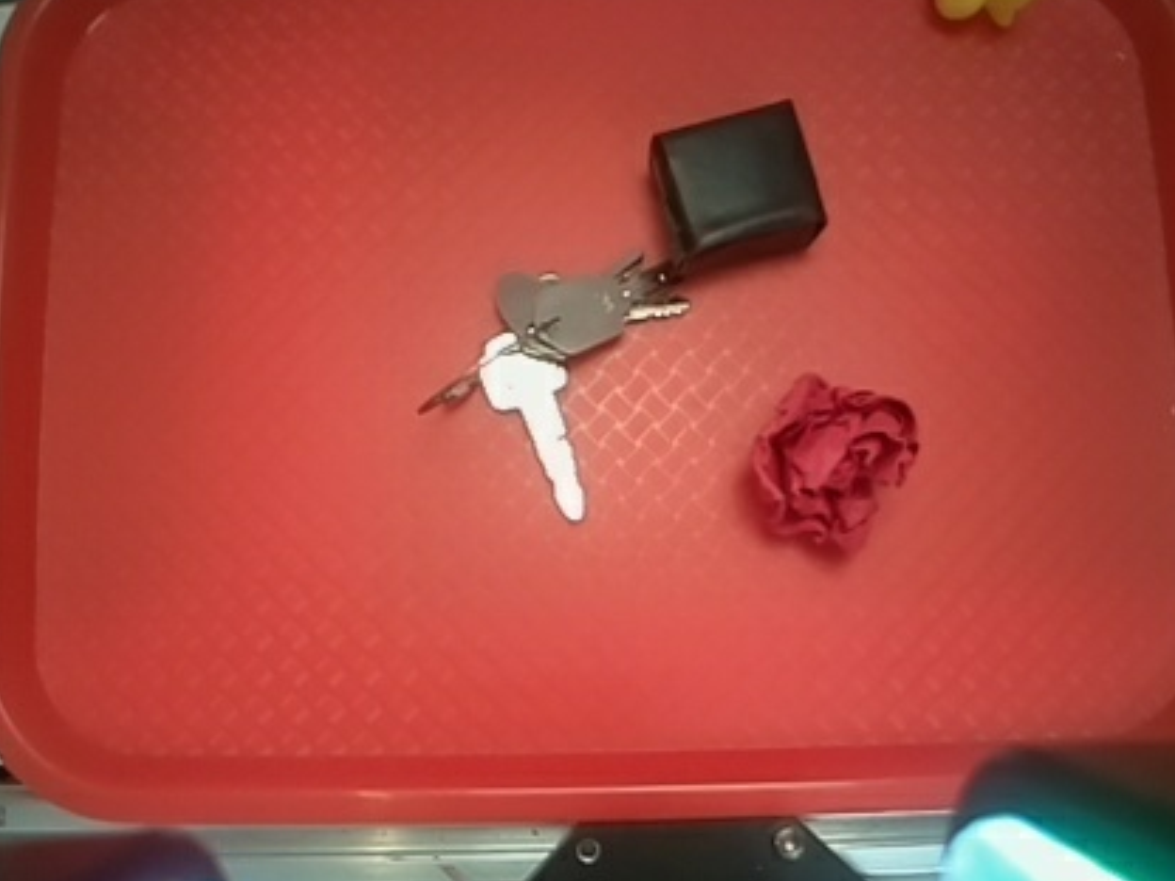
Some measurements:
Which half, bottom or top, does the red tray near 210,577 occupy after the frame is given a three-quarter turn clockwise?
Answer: bottom
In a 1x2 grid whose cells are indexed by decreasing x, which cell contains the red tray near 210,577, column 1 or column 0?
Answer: column 1
